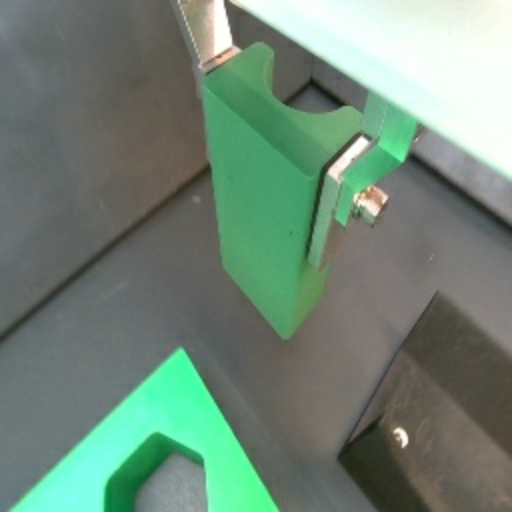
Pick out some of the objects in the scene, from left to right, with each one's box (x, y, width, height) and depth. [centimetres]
1. green block with hole: [14, 350, 264, 162], 16.3 cm
2. green block with hole: [202, 44, 160, 296], 12.5 cm

